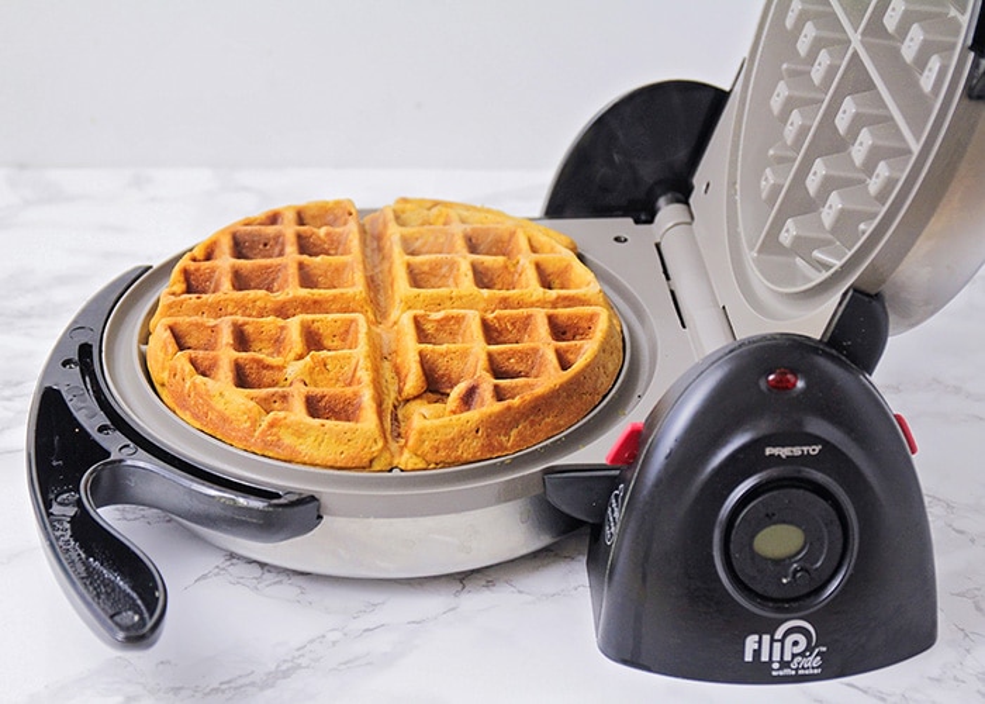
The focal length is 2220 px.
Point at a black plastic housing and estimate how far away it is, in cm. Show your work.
Location: (747, 490)
Edge pixels: (666, 673), (866, 375)
Size in the image = sqrt((866 - 666)**2 + (673 - 375)**2) = 359 px
Real size ~ 12.2 cm
Depth = focal length * real size / size in the image = 2220 * 12.2 / 359 = 75.4 cm
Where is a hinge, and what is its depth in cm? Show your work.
Location: (690, 278)
Edge pixels: (664, 197), (714, 349)
Size in the image = sqrt((714 - 664)**2 + (349 - 197)**2) = 160 px
Real size ~ 6.6 cm
Depth = focal length * real size / size in the image = 2220 * 6.6 / 160 = 91.6 cm
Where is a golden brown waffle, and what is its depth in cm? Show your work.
Location: (383, 335)
Edge pixels: (151, 335), (619, 335)
Size in the image = 619 - 151 = 468 px
Real size ~ 18.2 cm
Depth = focal length * real size / size in the image = 2220 * 18.2 / 468 = 86.3 cm
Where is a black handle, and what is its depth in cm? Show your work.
Location: (123, 473)
Edge pixels: (52, 352), (162, 617)
Size in the image = sqrt((162 - 52)**2 + (617 - 352)**2) = 287 px
Real size ~ 10.2 cm
Depth = focal length * real size / size in the image = 2220 * 10.2 / 287 = 78.9 cm
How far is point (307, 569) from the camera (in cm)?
80.7
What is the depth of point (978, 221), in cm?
72.9
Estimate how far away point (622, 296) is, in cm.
92.7
